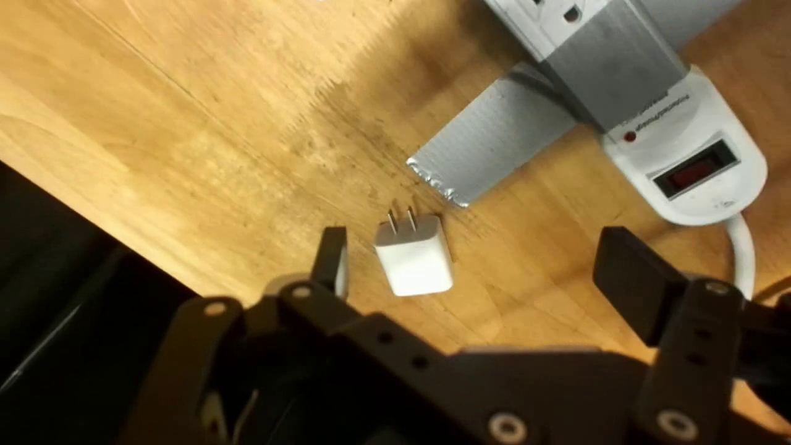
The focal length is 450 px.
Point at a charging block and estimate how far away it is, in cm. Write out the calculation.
Pixel: (416, 264)
Endpoints: (407, 211), (418, 295)
Apparent size = √((418 − 407)² + (295 − 211)²) = 85 px
Actual size ≈ 5.4 cm
Distance = focal length × actual size / apparent size = 450 × 5.4 / 85 = 28.6 cm
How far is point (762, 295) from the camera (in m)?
0.28
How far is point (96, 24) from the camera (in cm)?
25.5
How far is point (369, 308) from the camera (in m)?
0.35
